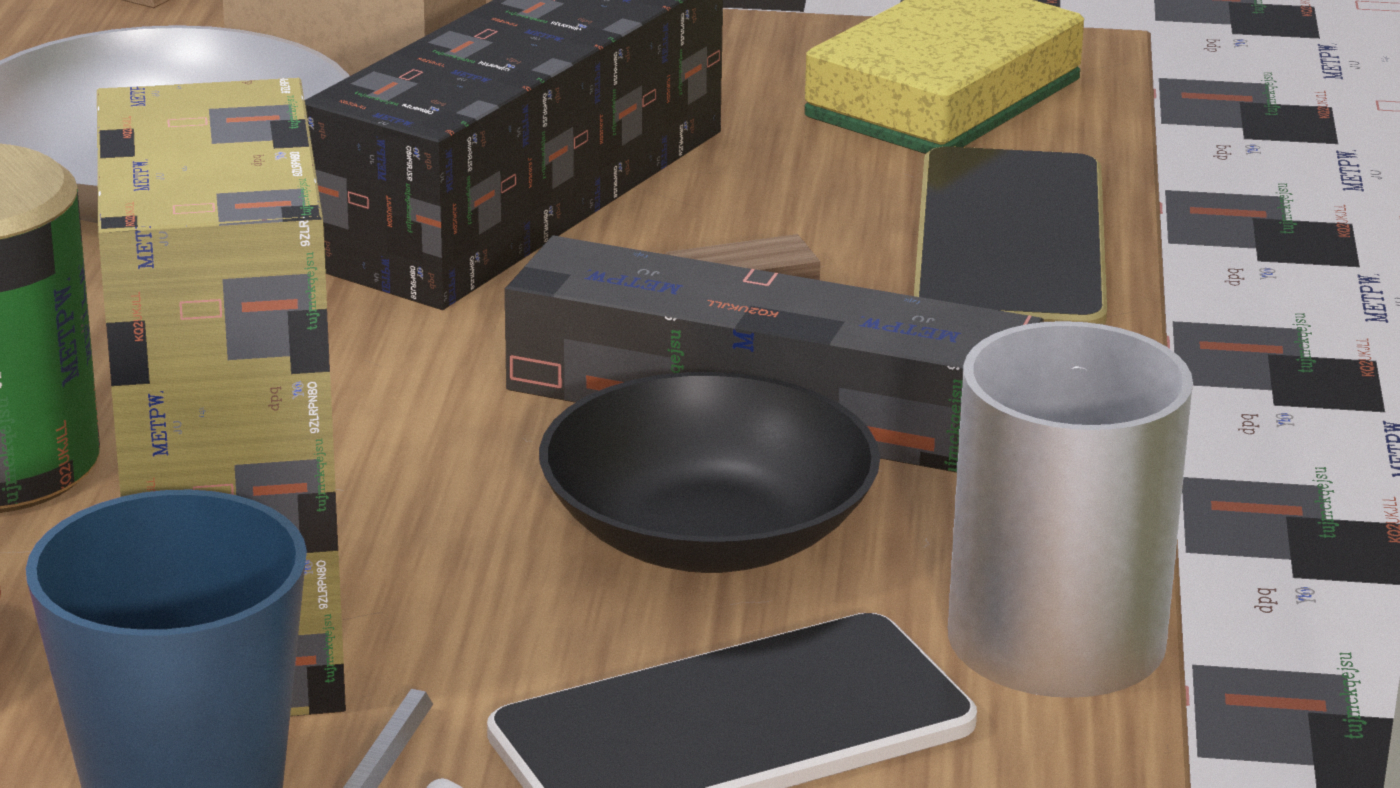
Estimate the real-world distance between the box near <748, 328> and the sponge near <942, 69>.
Just about 0.28 m.

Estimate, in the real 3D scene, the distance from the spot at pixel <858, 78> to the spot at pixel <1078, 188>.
They're about 0.12 m apart.

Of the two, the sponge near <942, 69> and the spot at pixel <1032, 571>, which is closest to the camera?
The spot at pixel <1032, 571> is the nearer one.

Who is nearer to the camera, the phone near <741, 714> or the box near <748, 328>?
Looks like the phone.

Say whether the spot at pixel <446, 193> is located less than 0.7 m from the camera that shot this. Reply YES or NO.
NO

